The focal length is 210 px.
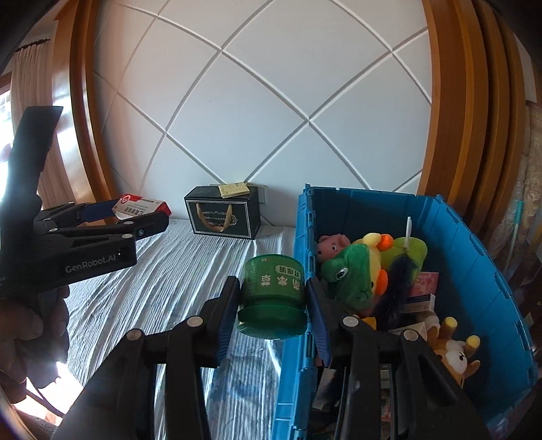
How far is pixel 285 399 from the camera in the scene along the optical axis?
15.3 centimetres

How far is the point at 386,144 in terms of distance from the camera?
2.045 ft

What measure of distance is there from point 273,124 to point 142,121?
62.2 centimetres

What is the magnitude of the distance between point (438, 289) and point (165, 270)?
885 mm

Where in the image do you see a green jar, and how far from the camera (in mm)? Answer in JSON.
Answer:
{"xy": [272, 298], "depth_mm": 108}

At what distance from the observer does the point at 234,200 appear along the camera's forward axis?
74.0 centimetres

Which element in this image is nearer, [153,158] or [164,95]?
[164,95]

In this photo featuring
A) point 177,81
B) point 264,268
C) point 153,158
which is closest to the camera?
point 264,268

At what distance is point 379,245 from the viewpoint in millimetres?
357

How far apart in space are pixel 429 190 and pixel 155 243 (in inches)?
44.23

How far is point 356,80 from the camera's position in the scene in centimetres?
52.0

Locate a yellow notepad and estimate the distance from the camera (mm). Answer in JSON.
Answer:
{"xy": [234, 189], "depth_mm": 772}

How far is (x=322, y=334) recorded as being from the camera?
0.260ft

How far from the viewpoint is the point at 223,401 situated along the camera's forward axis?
347 millimetres

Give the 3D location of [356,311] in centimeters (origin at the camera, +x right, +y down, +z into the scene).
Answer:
(13.8, 13.3, 29.9)

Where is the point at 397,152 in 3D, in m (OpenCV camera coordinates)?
(0.467, -0.283, 0.628)

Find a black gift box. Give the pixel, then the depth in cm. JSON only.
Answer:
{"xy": [223, 213], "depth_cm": 78.2}

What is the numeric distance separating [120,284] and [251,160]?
71.1cm

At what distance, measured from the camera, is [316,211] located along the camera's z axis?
0.542 m

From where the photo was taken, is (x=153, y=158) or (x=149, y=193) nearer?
(x=153, y=158)

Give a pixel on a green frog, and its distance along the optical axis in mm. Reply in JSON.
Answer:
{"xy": [352, 274], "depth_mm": 290}
